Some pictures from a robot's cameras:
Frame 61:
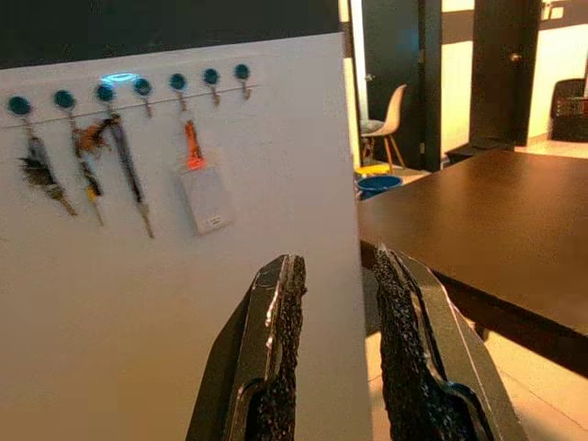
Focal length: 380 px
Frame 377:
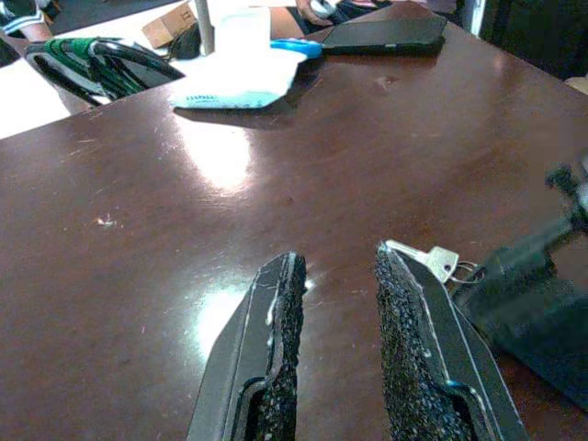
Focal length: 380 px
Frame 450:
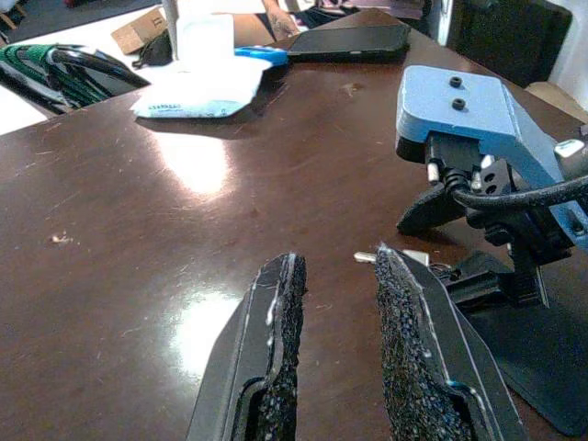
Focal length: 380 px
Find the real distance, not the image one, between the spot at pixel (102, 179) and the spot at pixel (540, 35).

~40.8 inches

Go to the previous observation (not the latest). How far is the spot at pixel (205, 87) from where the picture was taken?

Close to 18.2 inches.

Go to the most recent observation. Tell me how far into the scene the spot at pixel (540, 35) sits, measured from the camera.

Close to 35.7 inches.

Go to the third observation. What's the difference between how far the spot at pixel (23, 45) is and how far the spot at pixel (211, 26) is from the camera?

Looks like 7.3 inches.

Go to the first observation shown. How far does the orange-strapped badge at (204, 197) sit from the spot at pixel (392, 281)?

16.6 inches

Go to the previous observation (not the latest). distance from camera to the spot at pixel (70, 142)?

About 19.3 inches.

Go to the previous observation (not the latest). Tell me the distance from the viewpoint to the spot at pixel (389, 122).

Looks like 15.1 inches.

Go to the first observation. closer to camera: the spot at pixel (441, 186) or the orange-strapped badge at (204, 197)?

The orange-strapped badge at (204, 197) is in front.

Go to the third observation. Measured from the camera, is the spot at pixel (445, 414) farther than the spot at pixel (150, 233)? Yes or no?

No.

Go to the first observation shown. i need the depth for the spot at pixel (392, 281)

About 3.7 inches from the camera.

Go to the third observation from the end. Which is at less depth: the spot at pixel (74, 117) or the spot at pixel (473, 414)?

The spot at pixel (473, 414).

